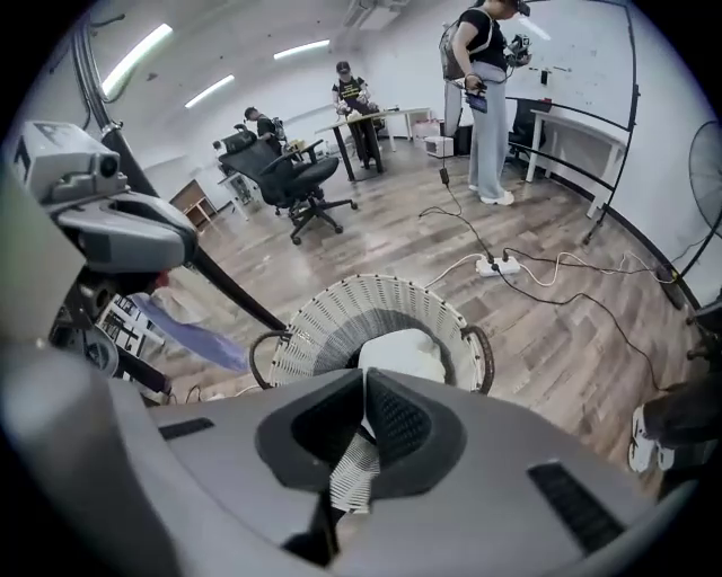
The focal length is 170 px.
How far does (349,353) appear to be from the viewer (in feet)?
1.81

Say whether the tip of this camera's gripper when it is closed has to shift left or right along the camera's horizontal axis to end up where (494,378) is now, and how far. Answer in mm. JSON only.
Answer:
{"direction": "right", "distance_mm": 472}

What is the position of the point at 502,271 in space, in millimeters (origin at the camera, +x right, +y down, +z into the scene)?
(653, -83, 700)

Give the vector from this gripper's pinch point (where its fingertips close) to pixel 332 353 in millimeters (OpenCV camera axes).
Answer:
(-97, 141, 382)

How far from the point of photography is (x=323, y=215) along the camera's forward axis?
4.411 feet

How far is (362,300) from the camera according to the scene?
461 millimetres

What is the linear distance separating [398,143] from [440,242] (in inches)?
150.83

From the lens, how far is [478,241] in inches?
35.30

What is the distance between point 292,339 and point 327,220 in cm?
117.1

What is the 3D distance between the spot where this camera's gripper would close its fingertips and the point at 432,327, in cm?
33.1

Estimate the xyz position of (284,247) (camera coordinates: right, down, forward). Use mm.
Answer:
(-729, -364, 1418)

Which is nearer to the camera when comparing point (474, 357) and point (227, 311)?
point (474, 357)

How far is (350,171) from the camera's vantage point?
2033 mm

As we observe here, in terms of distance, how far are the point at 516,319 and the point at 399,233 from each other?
2.734ft

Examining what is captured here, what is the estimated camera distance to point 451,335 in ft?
1.06

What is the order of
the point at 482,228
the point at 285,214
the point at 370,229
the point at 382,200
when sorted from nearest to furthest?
1. the point at 482,228
2. the point at 370,229
3. the point at 382,200
4. the point at 285,214

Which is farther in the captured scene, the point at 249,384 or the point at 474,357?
the point at 249,384

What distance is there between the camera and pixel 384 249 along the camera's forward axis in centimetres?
105.2

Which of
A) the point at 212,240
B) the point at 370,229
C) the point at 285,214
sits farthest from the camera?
the point at 212,240

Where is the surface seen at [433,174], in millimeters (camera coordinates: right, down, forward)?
(763, -1308, 1679)

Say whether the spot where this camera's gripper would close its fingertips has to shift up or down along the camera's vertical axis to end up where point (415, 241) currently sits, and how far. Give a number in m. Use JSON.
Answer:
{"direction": "up", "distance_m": 0.343}

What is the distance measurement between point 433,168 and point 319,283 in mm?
1988

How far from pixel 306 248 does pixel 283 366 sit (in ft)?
3.70

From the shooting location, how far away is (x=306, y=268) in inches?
44.95

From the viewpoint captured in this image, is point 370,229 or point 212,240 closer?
point 370,229

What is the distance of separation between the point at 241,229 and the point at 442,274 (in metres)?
2.76

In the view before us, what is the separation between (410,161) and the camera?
2.14 meters
